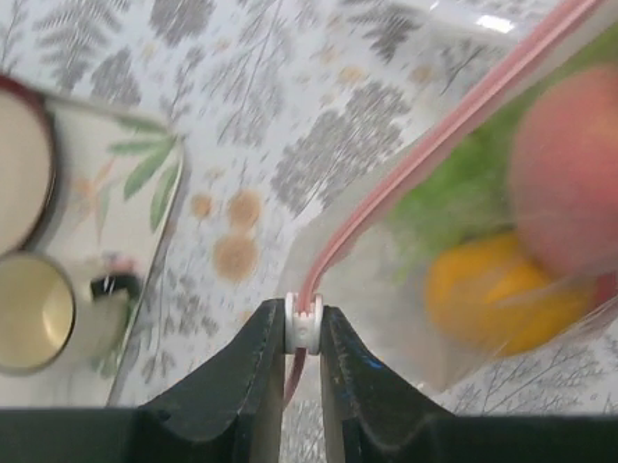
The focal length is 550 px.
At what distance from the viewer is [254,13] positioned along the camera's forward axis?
483 millimetres

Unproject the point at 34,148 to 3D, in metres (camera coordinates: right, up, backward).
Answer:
(-0.252, 0.076, -0.498)

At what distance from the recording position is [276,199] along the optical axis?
45.6 centimetres

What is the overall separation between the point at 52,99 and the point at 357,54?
0.944ft

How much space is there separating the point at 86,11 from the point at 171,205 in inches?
8.47

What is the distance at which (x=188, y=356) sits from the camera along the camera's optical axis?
17.88 inches

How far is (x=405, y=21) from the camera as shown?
1.483 ft

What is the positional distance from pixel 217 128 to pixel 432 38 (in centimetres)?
19.3

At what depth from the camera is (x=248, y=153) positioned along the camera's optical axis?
18.39 inches

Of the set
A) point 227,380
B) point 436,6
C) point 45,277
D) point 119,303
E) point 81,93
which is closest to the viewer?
point 227,380

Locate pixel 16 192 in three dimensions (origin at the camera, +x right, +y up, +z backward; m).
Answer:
(-0.268, 0.036, -0.496)

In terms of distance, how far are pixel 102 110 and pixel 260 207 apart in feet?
0.59

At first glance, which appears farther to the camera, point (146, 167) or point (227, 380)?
point (146, 167)

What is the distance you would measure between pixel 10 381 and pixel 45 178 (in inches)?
7.31

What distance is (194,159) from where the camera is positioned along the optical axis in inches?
18.79

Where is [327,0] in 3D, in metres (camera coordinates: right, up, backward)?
(0.016, 0.196, -0.469)

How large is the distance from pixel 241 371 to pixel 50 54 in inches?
20.88

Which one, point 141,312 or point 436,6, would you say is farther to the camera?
point 141,312

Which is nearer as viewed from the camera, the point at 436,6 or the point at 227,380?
the point at 227,380

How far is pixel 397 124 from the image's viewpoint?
44.2 cm

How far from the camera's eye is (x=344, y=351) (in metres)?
0.10

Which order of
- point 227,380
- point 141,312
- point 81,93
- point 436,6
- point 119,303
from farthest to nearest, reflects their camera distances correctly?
point 81,93
point 141,312
point 119,303
point 436,6
point 227,380

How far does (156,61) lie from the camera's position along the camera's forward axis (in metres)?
0.50
